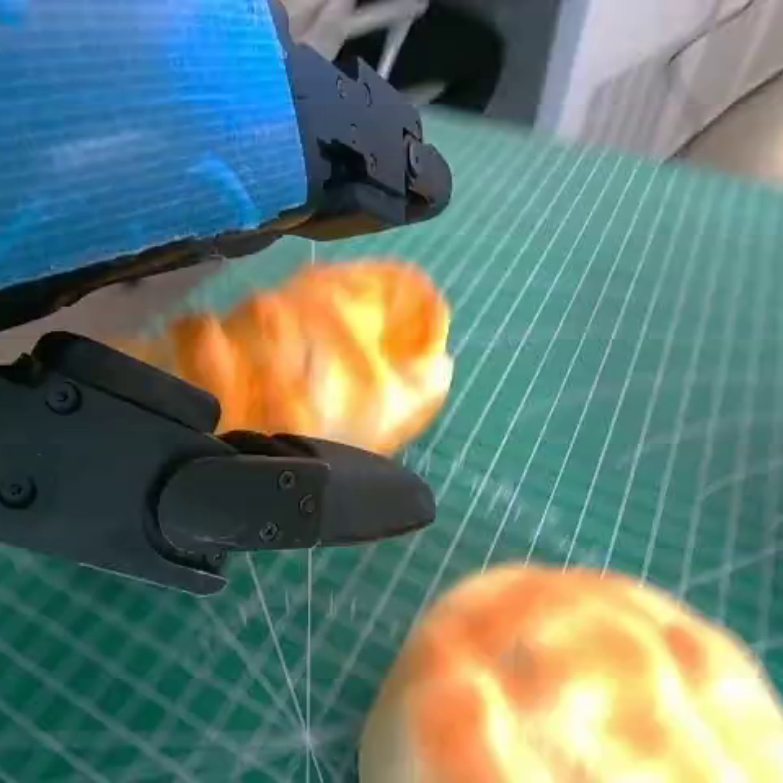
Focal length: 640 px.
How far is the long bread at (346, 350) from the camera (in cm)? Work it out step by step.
True size ≈ 8.1 cm
Endpoints: (170, 324), (452, 367)
Size in the image = √((452 - 170)² + (367 - 324)²) = 285 px
Depth = focal length · true size / size in the image = 640 · 8.1 / 285 = 18.2 cm
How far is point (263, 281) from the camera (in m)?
0.254
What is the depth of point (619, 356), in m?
0.225
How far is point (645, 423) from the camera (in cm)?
20.2
